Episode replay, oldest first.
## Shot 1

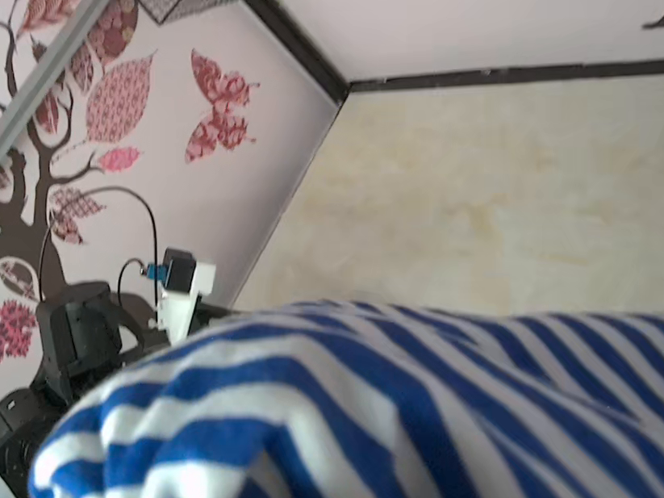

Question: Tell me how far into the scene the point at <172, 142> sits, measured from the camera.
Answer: Approximately 82.9 centimeters

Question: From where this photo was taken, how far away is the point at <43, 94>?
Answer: Approximately 65.3 centimeters

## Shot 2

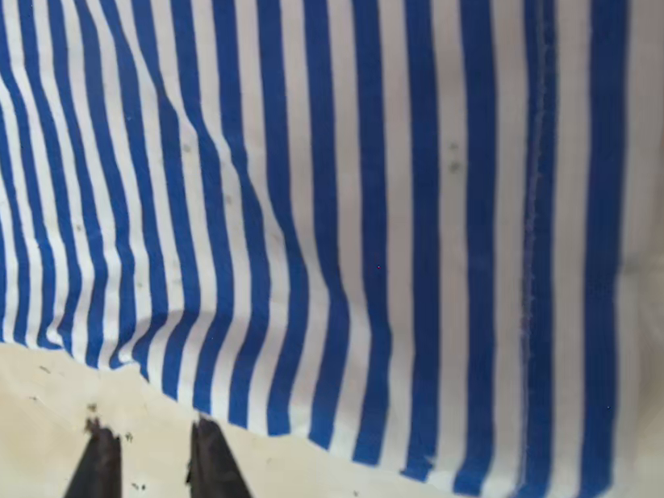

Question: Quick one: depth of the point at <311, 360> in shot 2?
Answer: Approximately 13.4 centimeters

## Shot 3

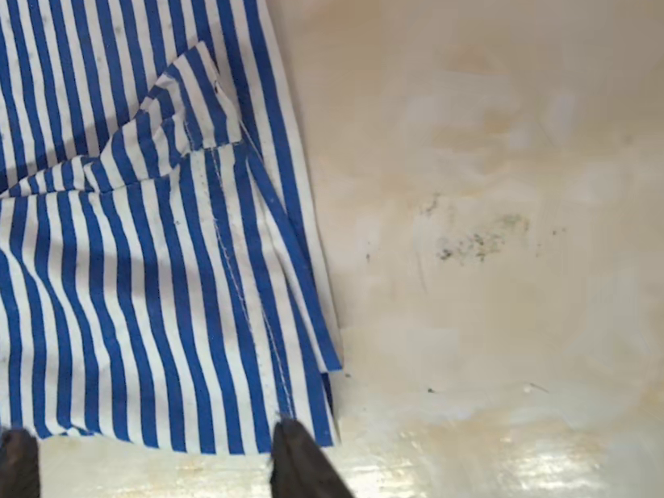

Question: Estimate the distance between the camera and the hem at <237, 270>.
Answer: Approximately 18.9 centimeters

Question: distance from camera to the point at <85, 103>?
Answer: Approximately 18.2 centimeters

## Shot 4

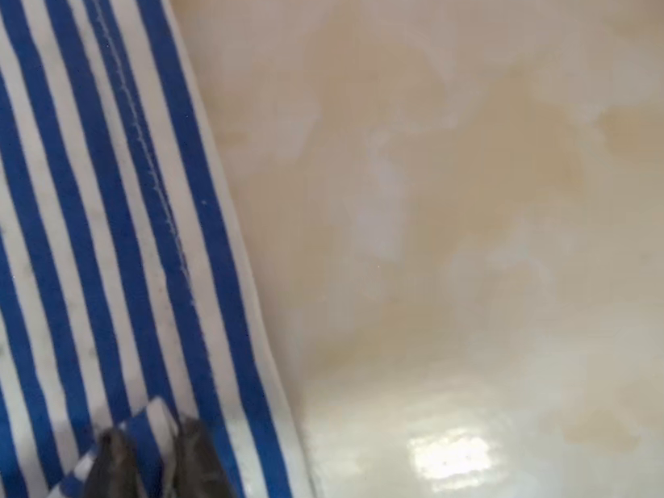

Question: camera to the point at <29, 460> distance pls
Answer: Approximately 10.9 centimeters

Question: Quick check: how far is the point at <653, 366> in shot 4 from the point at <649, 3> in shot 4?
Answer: Approximately 6.2 centimeters

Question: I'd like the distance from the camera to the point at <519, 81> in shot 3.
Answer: Approximately 18.5 centimeters

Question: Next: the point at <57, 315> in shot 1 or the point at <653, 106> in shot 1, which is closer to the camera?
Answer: The point at <57, 315> in shot 1

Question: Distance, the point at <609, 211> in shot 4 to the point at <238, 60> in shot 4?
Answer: Approximately 7.2 centimeters

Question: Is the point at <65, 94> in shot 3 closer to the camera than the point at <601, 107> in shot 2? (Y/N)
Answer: N

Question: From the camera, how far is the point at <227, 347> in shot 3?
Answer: Approximately 19.2 centimeters

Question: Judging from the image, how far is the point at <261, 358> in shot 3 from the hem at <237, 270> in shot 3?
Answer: Approximately 2.8 centimeters

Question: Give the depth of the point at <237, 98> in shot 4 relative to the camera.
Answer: Approximately 10.2 centimeters

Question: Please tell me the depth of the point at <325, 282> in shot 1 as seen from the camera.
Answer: Approximately 79.7 centimeters

